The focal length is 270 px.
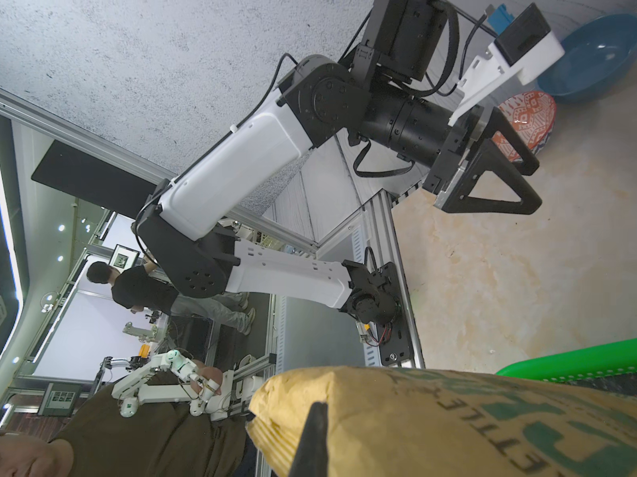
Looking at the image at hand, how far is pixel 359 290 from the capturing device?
0.451 metres

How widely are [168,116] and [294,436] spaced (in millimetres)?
618

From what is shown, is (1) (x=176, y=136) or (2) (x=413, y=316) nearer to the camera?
(2) (x=413, y=316)

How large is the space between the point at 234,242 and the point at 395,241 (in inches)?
14.72

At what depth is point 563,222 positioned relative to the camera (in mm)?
364

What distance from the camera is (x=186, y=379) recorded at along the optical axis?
745 millimetres

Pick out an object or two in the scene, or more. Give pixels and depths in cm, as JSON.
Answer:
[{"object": "blue bowl", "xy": [591, 61], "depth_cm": 39.6}, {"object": "red patterned bowl", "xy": [528, 119], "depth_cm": 41.1}]

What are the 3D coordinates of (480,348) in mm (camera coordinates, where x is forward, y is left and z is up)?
(390, -248, -158)

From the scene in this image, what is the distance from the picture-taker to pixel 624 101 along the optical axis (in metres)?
0.360

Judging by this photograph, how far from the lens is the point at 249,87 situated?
0.526m

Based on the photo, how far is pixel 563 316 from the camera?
32.6 cm

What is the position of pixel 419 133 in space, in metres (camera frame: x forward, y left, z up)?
(0.268, -0.101, 0.096)

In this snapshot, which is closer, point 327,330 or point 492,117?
point 492,117

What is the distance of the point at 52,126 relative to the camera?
556mm

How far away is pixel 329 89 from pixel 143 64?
0.419 metres

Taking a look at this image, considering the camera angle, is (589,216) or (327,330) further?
(327,330)

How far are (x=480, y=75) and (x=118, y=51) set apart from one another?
0.554 metres

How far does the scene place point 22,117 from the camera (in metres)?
0.540
